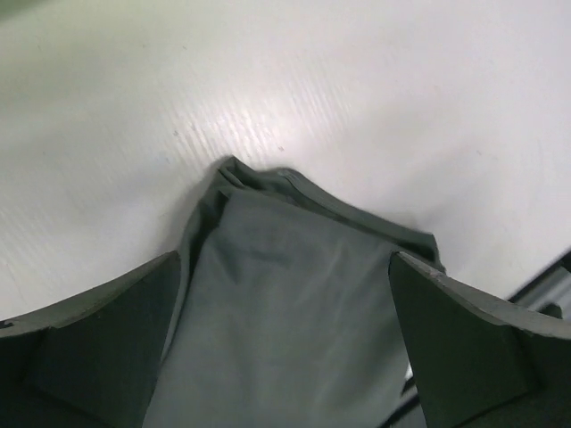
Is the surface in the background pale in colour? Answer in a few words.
Yes, it's pale.
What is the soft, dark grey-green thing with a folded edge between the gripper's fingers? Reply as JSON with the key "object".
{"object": "piece of fabric"}
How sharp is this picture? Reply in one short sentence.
The picture is rather soft and slightly blurry.
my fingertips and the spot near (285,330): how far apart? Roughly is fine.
14 cm
